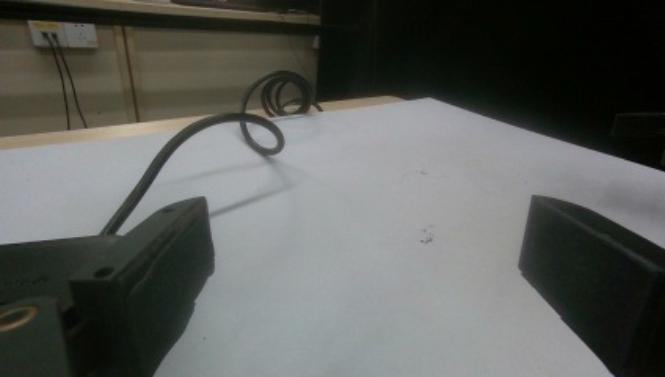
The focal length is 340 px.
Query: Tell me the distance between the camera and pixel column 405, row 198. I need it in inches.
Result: 12.9 in from the camera.
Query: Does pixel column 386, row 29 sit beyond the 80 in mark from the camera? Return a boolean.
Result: False
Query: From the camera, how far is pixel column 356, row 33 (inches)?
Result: Maybe 54.1 in.
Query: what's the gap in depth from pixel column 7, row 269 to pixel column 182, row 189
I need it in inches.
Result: Pixel column 182, row 189 sits 7.3 in further back.
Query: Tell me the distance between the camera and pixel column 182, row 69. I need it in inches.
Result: 54.9 in.
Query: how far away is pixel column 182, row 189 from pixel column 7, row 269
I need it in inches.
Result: About 7.4 in apart.
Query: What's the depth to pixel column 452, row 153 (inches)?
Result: It's about 17.7 in away.
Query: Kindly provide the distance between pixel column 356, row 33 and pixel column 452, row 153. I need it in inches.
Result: It's about 43.0 in.
